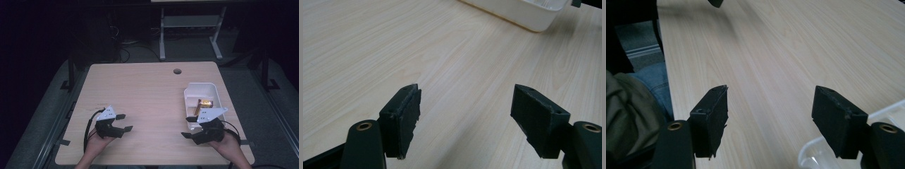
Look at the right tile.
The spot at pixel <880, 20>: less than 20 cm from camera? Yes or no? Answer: no
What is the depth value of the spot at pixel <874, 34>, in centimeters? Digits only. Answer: 33.1
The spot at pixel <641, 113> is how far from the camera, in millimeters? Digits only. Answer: 299
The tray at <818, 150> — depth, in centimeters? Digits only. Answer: 19.3
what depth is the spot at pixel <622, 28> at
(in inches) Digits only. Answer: 48.5
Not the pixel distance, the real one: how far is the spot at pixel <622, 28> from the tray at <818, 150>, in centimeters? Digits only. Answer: 164.4
